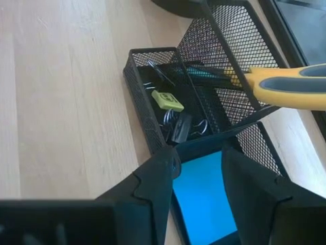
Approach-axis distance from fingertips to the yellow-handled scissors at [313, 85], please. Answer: 3.2 centimetres
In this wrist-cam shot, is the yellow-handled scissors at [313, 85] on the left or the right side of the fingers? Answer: right
